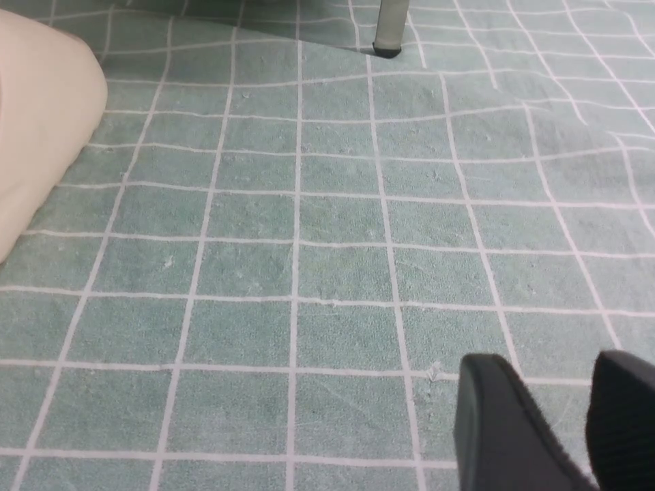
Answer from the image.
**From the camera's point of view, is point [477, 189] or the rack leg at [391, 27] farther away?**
rack leg at [391, 27]

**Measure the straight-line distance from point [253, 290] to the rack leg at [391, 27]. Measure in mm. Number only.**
277

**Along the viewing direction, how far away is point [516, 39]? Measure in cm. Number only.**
55.5

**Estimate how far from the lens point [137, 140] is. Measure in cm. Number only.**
39.4

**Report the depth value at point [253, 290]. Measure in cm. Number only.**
30.0

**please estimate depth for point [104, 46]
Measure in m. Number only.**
0.498

